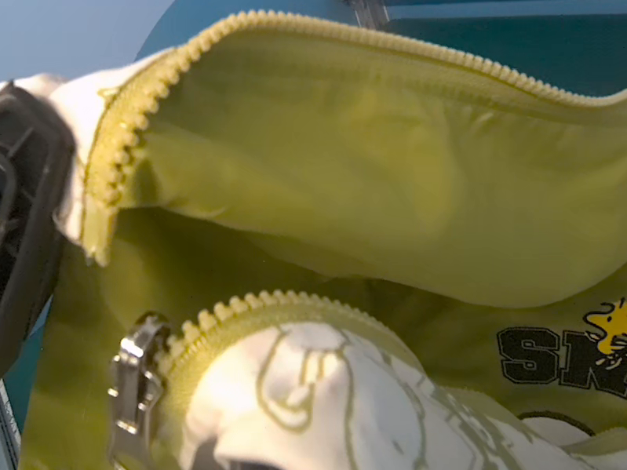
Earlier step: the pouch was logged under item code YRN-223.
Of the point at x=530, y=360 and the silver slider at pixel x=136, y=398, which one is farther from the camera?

the point at x=530, y=360

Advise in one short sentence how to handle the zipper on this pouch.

Hold the fabric steady and pull the slider gently along the teeth, keeping the lining clear.

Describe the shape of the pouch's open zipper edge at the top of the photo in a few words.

A long, curved arc

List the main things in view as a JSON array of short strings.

["open pouch with olive-green lining", "yellow-green zipper teeth", "metal zipper slider", "white fabric with green line drawings", "yellow cartoon bird print", "dark lettering", "dark gripper part"]

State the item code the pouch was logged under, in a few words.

YRN-223

